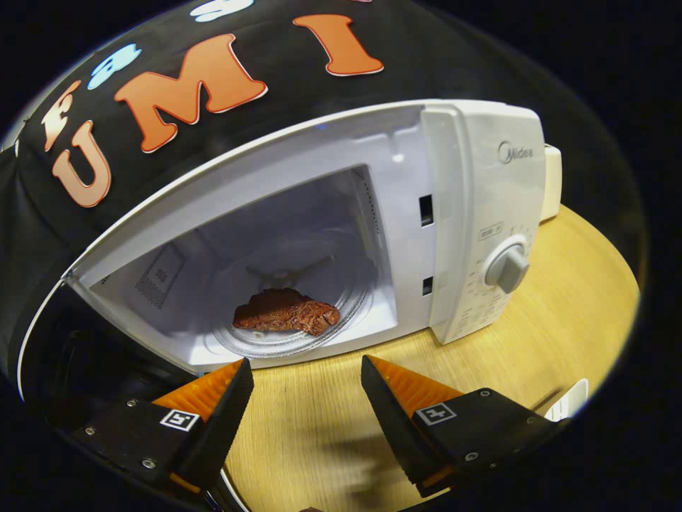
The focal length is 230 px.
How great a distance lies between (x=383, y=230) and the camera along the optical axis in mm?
140

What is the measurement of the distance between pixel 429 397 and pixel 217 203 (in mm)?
151

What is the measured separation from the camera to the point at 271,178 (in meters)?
0.097

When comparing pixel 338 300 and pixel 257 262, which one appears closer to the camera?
pixel 338 300

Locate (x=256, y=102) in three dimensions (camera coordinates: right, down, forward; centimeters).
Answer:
(-16.8, -40.4, 37.6)

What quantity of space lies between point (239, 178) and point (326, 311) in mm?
205

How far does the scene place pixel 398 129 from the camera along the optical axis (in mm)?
93

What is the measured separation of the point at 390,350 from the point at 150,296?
1.052 feet

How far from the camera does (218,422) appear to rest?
60 mm

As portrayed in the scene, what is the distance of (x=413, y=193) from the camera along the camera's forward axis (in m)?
0.123

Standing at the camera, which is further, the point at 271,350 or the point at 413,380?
the point at 271,350

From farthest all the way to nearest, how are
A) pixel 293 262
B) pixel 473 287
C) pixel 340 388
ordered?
pixel 293 262
pixel 340 388
pixel 473 287

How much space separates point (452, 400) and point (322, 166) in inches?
5.35

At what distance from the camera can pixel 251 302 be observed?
0.302 m

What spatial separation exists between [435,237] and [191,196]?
153mm

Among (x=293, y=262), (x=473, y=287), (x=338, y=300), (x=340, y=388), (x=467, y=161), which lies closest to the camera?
(x=467, y=161)

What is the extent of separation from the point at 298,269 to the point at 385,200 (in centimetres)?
24.8

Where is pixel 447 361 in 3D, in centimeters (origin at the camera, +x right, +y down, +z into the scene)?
(12.9, 13.2, 21.3)

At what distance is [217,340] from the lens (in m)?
0.262

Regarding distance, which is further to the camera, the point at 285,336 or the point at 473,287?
the point at 285,336

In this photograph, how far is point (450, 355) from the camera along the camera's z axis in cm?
21.8

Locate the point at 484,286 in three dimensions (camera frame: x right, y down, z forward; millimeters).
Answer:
(111, 25, 145)

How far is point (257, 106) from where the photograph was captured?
38.4cm
